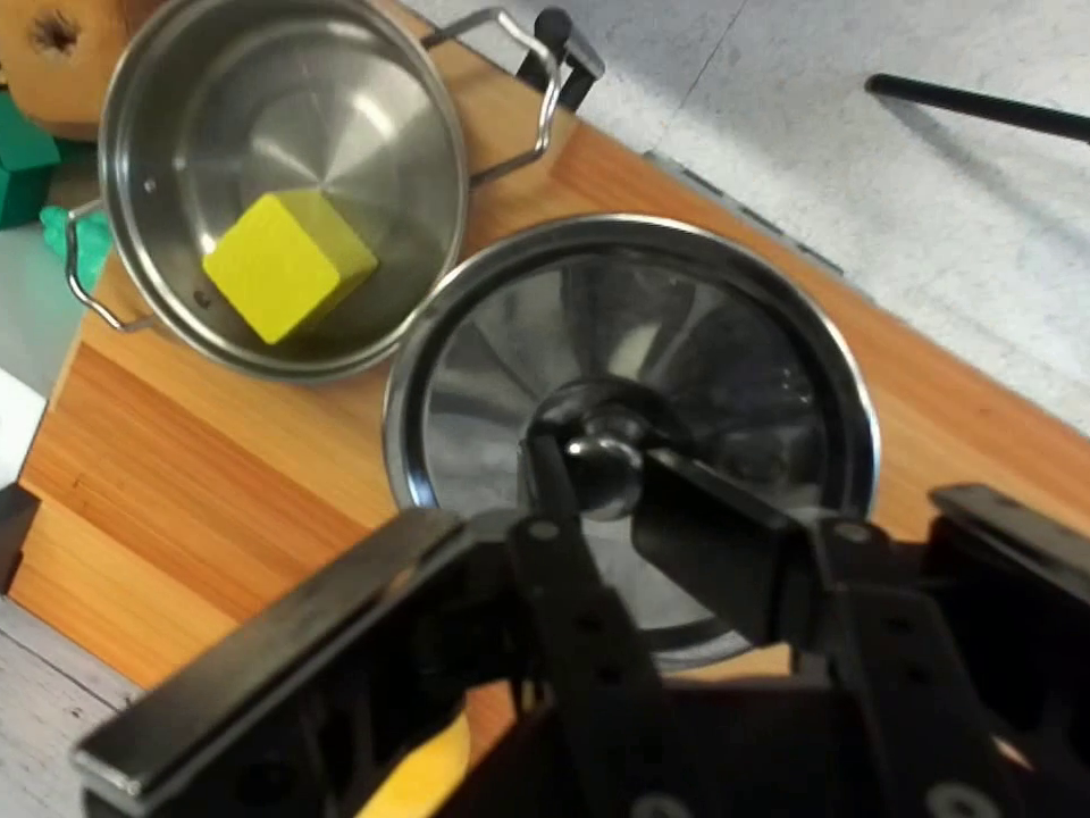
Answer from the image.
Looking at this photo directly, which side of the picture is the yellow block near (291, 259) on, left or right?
Left.
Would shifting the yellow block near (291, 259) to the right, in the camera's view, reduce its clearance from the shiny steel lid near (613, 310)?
Yes.
